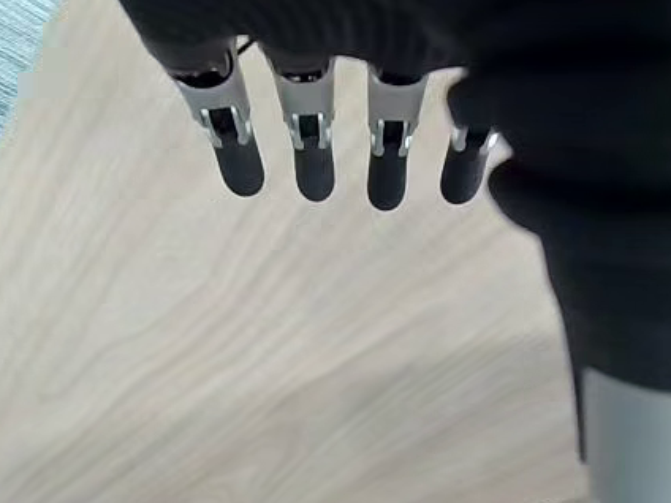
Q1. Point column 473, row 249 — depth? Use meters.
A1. 0.234m

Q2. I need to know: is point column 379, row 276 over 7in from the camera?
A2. yes

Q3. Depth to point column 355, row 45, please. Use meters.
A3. 0.078m

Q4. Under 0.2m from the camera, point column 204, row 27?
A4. yes

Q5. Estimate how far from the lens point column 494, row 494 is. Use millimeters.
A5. 348mm

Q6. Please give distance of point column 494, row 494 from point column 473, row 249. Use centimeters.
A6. 21.8cm

